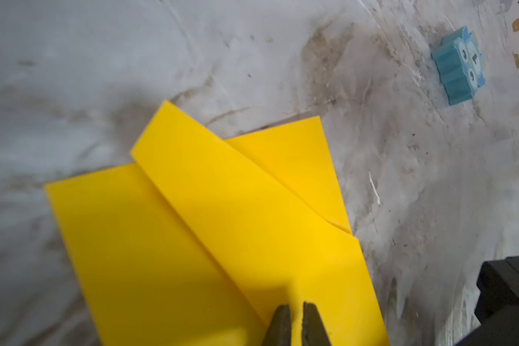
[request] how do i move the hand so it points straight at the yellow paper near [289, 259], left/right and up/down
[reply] left 0.001 m / up 0.015 m
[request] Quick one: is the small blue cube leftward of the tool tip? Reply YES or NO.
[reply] NO
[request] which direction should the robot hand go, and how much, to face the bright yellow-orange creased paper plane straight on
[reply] left 0.028 m / up 0.034 m
